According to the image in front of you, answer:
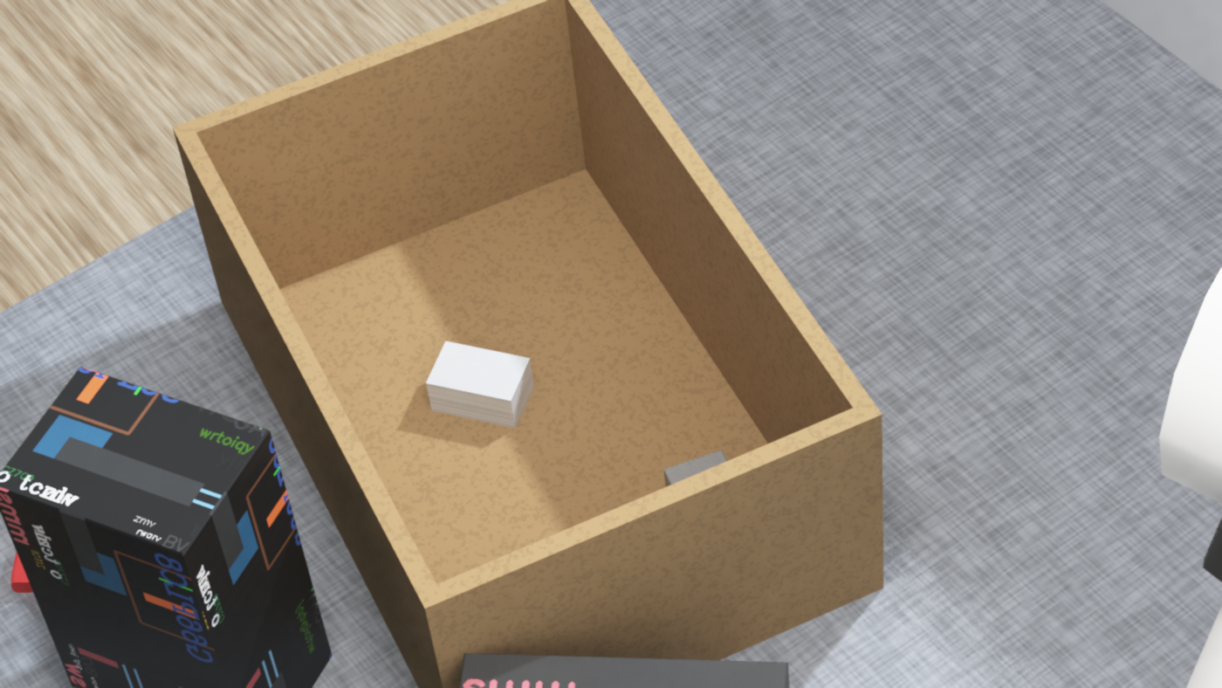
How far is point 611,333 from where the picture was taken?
1.306m

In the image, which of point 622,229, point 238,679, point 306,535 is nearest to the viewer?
point 238,679

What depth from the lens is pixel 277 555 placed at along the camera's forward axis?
44.17 inches

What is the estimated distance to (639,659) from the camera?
1090 mm

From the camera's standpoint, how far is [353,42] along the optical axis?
2.395 meters

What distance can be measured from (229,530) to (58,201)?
127.5cm

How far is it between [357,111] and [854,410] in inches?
12.02

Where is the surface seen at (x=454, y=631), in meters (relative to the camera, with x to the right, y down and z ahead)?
(-0.061, 0.113, 1.087)

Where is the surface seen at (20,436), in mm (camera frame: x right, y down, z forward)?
(-277, 44, 1298)

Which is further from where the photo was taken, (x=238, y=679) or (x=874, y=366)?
(x=874, y=366)

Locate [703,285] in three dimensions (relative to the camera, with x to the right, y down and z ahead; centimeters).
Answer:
(4.2, -2.6, 125.5)

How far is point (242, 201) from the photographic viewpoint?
1291 millimetres

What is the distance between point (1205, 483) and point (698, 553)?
0.342 metres

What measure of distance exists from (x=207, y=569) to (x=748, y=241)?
27.4cm

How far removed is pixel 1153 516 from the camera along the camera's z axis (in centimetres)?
121.6

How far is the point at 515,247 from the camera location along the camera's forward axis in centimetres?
134.7

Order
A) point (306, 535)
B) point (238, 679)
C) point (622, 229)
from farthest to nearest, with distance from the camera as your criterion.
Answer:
1. point (622, 229)
2. point (306, 535)
3. point (238, 679)

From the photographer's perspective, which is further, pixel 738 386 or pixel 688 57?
pixel 688 57

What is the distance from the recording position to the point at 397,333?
131.7 cm

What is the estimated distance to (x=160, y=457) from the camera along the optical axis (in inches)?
42.44

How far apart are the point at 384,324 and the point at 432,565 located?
146 millimetres

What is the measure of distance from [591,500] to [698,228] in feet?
0.432
